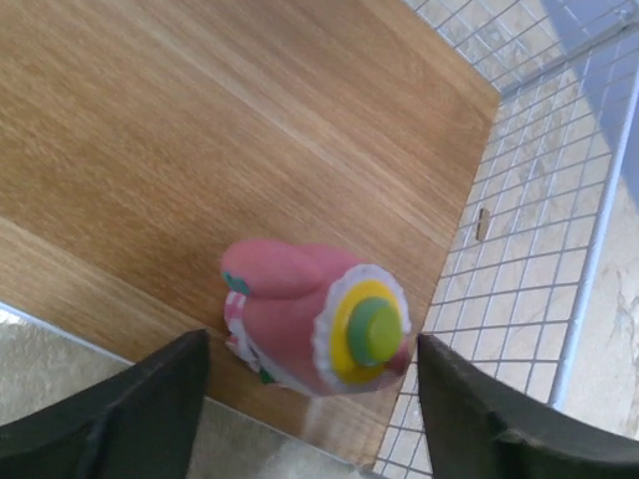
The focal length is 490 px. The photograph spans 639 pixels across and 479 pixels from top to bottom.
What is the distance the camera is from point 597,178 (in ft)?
0.54

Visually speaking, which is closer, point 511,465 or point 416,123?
point 511,465

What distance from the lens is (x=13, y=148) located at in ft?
0.46

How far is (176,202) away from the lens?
0.16m

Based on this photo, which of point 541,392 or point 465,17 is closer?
point 541,392

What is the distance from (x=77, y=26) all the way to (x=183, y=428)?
0.409ft

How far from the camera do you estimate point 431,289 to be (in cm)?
20.1

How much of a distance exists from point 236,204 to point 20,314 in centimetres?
7.3

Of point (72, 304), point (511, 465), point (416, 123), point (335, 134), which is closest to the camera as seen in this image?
point (511, 465)

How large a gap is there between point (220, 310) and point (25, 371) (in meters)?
0.06

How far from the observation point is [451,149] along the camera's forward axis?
22.2 cm

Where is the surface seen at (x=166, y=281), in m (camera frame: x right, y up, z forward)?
(-0.047, -0.013, 0.152)

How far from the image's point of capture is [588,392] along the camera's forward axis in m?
0.26

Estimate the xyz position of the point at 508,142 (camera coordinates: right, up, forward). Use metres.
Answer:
(0.088, 0.046, 0.226)

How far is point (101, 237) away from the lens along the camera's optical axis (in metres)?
0.15

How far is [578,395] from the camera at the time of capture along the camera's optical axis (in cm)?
25.2

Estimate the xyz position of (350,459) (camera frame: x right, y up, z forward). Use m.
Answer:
(0.011, -0.080, 0.171)

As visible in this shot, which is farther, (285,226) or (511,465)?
(285,226)

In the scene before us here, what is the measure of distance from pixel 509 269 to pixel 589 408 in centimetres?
13.6

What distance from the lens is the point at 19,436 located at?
0.07m

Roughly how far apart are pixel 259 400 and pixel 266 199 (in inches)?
2.72

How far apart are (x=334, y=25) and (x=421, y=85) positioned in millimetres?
47

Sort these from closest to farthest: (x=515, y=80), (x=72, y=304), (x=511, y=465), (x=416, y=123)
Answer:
1. (x=511, y=465)
2. (x=72, y=304)
3. (x=416, y=123)
4. (x=515, y=80)
